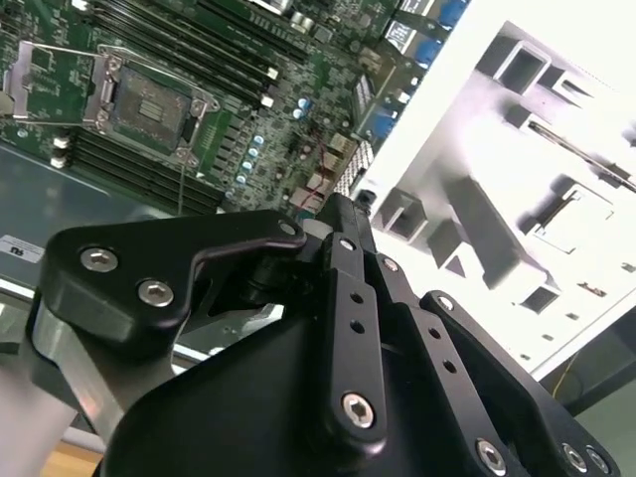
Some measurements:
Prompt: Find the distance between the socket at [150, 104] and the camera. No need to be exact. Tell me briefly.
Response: Maybe 0.33 m.

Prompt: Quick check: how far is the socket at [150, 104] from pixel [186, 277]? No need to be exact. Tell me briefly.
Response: approx 0.30 m

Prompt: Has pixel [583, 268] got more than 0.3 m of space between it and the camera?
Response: Yes.

